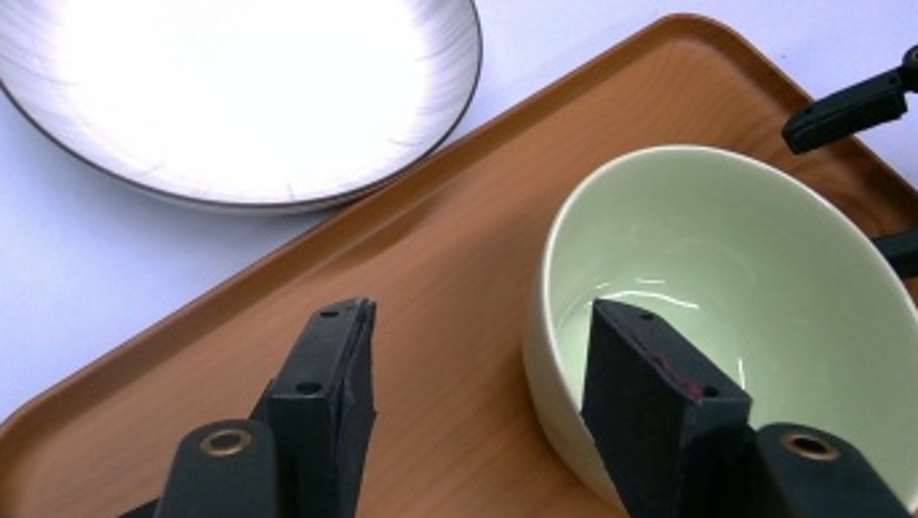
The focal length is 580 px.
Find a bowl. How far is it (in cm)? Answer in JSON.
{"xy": [252, 105], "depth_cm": 23.0}
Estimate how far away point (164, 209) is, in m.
0.212
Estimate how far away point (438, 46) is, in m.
0.249
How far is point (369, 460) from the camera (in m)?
0.191
